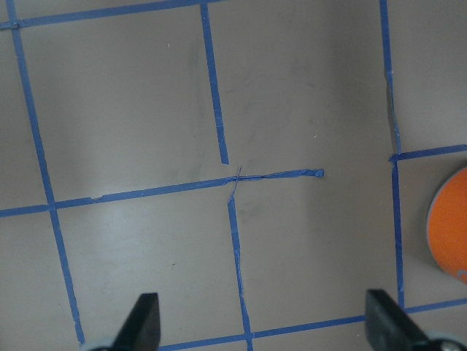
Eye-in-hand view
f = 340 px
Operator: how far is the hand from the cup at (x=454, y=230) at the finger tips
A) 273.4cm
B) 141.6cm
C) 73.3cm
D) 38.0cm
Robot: D)
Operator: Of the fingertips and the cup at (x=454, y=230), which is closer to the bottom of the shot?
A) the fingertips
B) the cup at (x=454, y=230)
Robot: A)
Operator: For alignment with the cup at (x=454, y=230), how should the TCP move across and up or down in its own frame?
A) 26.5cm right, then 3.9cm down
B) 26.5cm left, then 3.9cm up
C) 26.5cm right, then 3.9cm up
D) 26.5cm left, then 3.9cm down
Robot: A)
